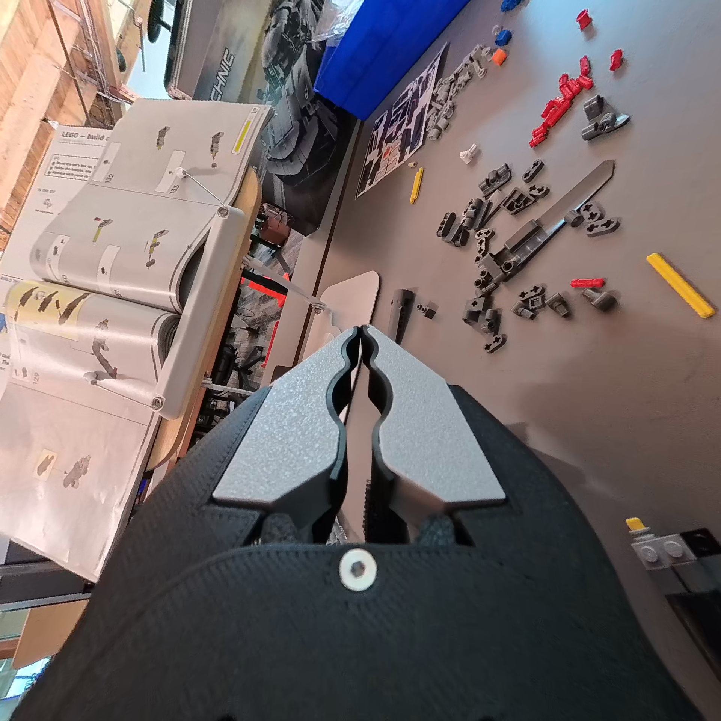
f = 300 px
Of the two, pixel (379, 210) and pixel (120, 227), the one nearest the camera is pixel (120, 227).
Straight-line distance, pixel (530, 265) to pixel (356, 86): 50.7 cm.
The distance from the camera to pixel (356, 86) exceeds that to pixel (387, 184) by 8.7 cm.
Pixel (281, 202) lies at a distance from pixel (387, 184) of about 25.3 cm.
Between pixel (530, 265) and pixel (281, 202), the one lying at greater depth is pixel (281, 202).
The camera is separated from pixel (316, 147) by 58.4 cm.
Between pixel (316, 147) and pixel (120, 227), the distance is 42.0 cm.
